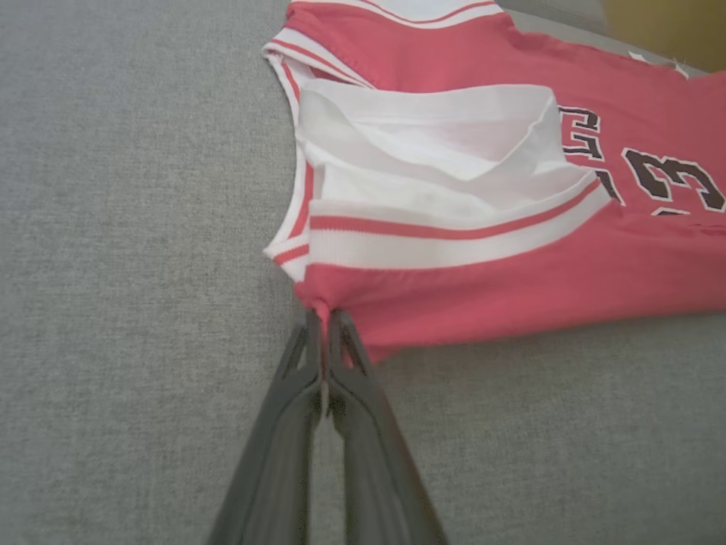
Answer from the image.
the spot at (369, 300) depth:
4.3 inches.
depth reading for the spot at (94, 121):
5.9 inches.
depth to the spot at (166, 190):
5.6 inches.
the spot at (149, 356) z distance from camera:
4.5 inches.
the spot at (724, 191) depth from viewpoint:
10.3 inches.
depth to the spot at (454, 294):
5.0 inches.
